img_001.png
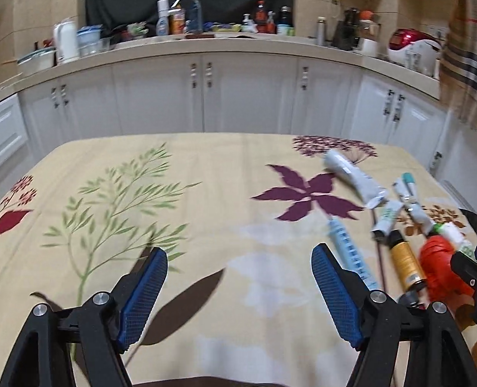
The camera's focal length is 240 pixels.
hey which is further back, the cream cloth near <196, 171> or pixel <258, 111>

pixel <258, 111>

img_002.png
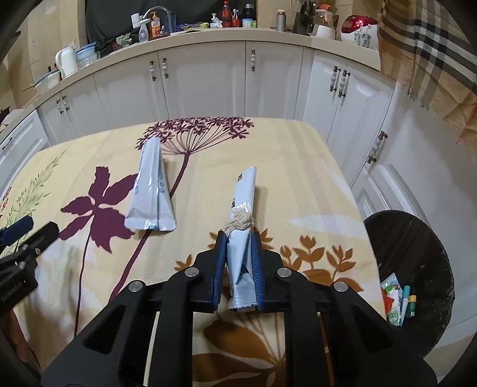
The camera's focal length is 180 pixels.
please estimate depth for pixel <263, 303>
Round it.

roughly 0.06 meters

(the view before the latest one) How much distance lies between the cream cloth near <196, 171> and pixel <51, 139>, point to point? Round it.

roughly 1.29 meters

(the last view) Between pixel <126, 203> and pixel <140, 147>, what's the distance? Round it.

roughly 0.10 meters

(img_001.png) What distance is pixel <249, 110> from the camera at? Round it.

roughly 1.08 meters

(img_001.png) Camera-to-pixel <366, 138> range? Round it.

roughly 1.01 meters

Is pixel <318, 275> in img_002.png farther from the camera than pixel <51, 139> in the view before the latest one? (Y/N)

N

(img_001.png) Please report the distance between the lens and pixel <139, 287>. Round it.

roughly 0.08 meters

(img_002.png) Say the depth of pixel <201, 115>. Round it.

roughly 0.97 meters

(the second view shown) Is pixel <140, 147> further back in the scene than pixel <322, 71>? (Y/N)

N

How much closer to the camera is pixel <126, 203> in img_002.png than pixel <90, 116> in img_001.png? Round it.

0.84 meters

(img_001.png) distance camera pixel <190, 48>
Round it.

roughly 0.85 meters

